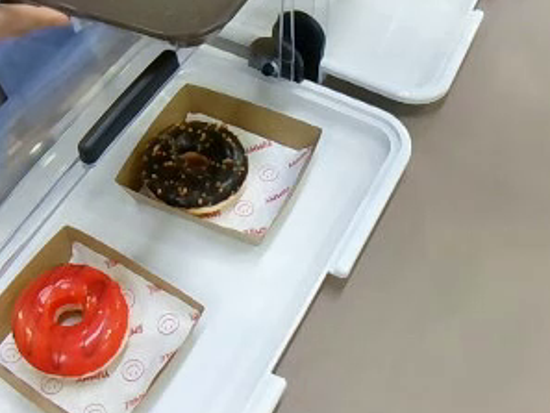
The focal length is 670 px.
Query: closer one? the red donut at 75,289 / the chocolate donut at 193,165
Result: The red donut is closer to the camera.
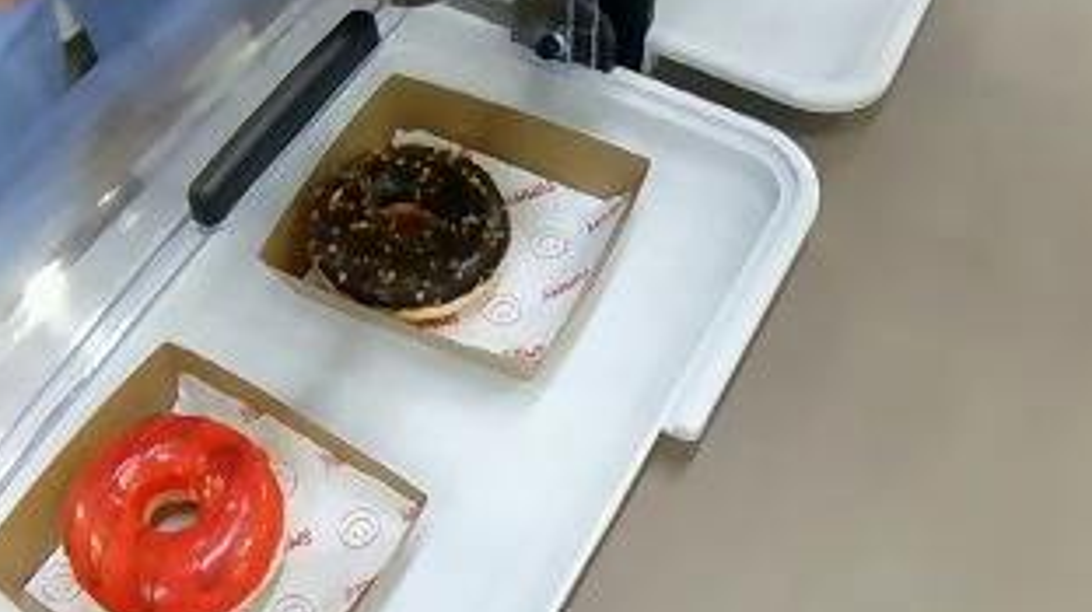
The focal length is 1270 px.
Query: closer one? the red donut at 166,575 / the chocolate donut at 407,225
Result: The red donut is closer to the camera.
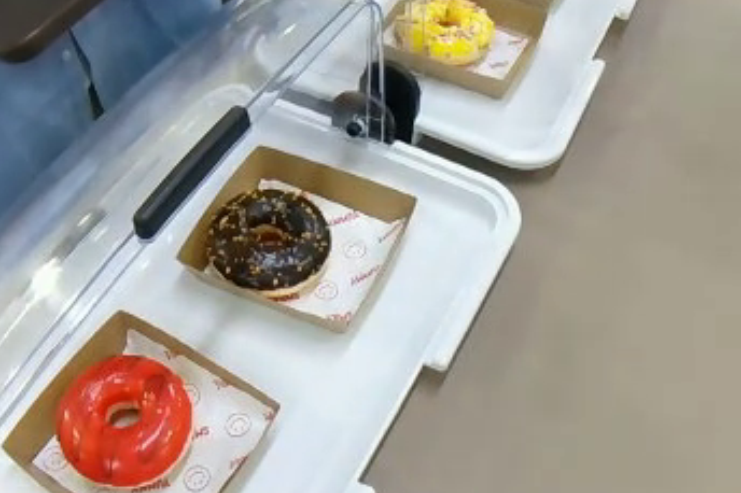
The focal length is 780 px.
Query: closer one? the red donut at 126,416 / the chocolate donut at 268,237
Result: The red donut is closer to the camera.
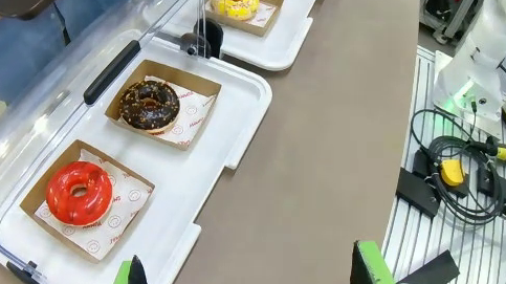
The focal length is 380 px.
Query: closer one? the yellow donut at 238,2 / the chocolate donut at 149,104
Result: The chocolate donut is closer to the camera.
